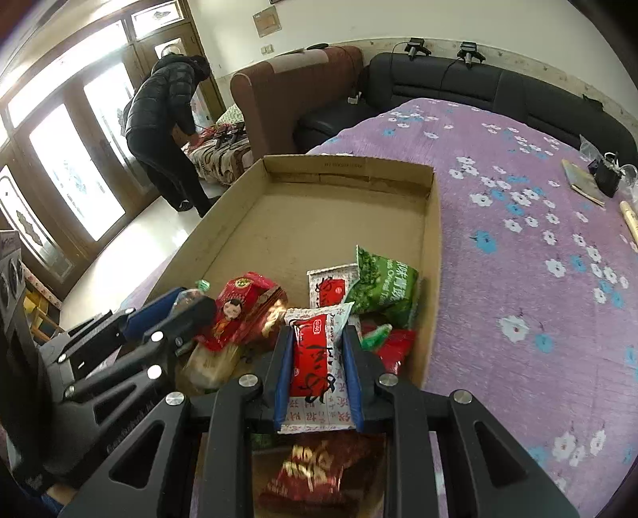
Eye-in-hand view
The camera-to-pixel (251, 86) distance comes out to 88.6 cm.
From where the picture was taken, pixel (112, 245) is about 194.8 cm away.
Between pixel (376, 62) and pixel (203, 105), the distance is 225.3 cm.
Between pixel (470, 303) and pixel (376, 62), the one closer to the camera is pixel (470, 303).
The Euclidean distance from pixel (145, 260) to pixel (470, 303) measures 207.1 cm.
